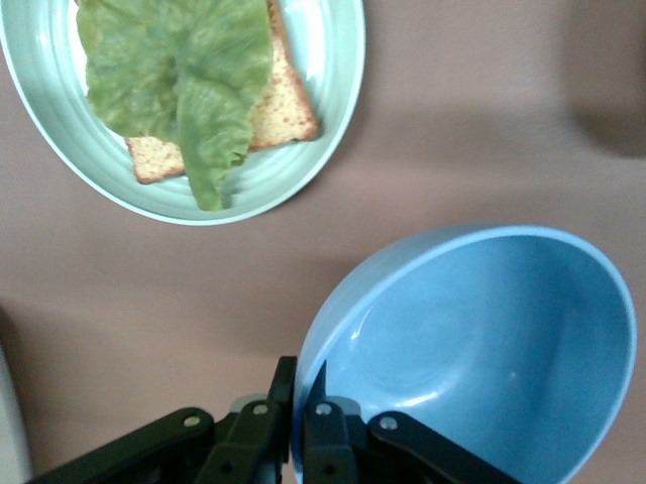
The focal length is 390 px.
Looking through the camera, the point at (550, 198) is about 24.9 cm away.
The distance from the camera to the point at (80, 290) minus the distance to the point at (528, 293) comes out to 13.0 cm.
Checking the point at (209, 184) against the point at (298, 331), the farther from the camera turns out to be the point at (298, 331).
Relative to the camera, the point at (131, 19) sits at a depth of 20.4 cm.
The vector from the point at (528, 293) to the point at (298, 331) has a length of 17.2 cm.
